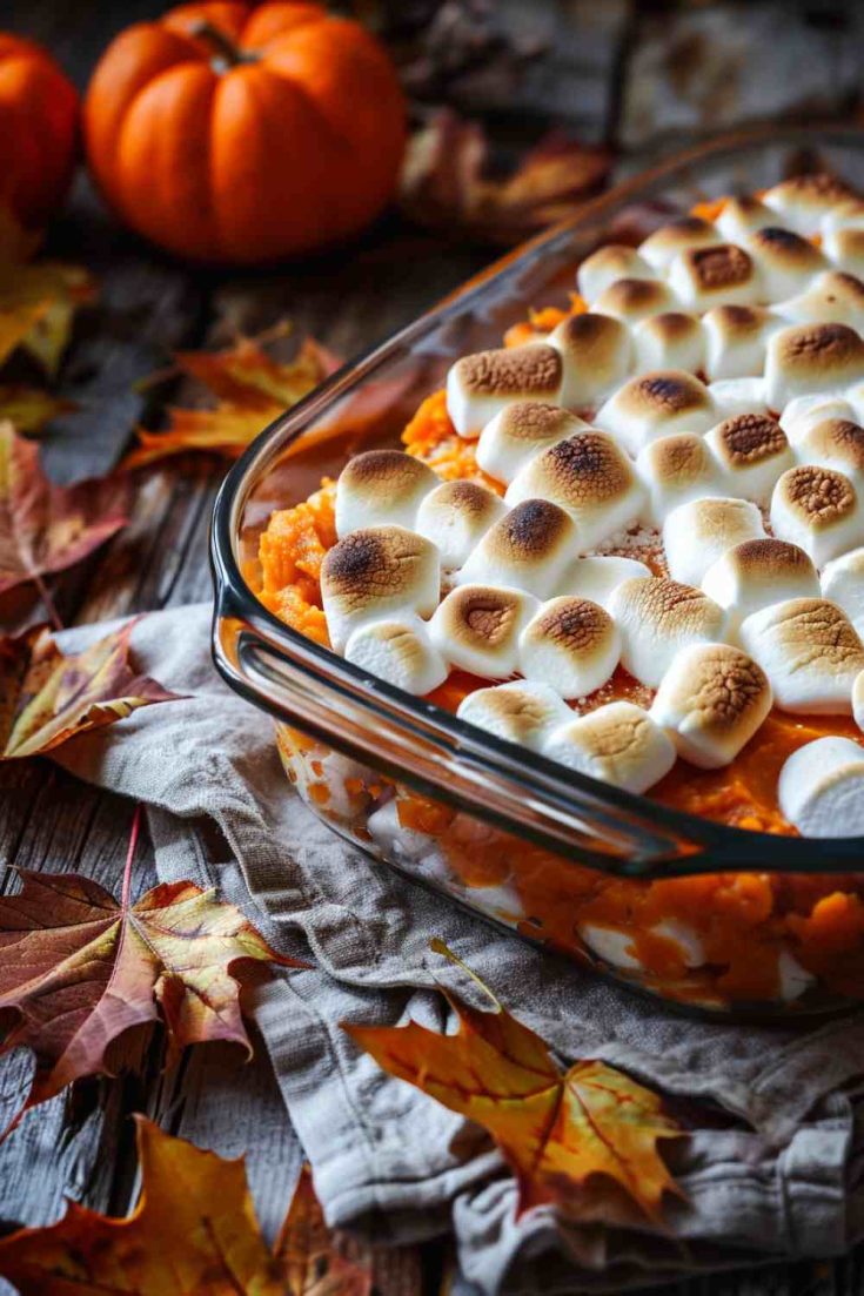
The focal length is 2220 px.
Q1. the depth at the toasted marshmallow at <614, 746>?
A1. around 20.6 inches

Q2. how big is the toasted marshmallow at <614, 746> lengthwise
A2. around 1.2 inches

